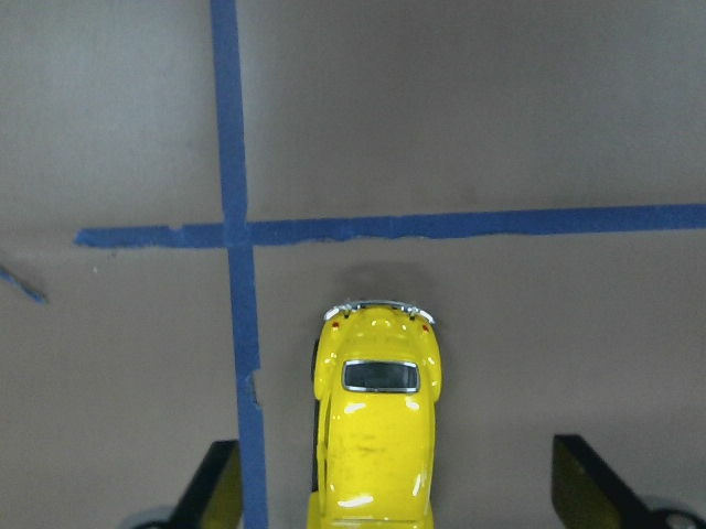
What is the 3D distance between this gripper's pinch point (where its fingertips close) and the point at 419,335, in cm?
4.2

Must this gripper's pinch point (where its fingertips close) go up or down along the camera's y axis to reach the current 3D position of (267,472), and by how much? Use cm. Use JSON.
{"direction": "down", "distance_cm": 2.5}

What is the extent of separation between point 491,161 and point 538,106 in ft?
0.092

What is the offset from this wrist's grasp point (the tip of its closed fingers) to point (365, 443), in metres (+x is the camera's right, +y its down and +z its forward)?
(-0.009, 0.000, 0.009)

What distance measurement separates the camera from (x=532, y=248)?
201 millimetres

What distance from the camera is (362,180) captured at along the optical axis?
20.0 centimetres

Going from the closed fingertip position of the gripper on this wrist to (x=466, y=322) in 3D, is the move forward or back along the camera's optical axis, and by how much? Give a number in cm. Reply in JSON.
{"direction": "forward", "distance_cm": 4.3}

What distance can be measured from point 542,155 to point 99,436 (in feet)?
0.685

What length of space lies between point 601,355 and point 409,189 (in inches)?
4.00

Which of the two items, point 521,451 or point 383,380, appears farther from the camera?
point 521,451

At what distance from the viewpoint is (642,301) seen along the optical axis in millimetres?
202

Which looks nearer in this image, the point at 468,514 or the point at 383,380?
the point at 383,380

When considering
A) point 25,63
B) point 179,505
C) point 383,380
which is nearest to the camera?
point 179,505

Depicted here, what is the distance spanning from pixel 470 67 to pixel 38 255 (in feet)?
0.608

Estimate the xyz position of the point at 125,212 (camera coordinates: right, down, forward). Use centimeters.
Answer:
(-9.2, -1.9, 20.0)

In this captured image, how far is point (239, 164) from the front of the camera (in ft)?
0.654

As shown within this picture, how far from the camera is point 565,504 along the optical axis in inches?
4.81

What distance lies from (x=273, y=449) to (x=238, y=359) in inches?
1.52

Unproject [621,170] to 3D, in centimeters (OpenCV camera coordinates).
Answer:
(10.3, -3.6, 20.0)

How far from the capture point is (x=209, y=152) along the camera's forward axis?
0.199 meters

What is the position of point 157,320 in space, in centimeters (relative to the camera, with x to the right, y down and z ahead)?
(-8.0, 2.4, 20.2)

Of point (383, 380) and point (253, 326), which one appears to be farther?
point (253, 326)

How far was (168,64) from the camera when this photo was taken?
0.649ft

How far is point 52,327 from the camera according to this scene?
0.203 m

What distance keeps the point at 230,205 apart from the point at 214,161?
0.018 m

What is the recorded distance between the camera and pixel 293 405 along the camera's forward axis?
20.4 centimetres

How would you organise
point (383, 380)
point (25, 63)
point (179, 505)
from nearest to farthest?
point (179, 505)
point (383, 380)
point (25, 63)
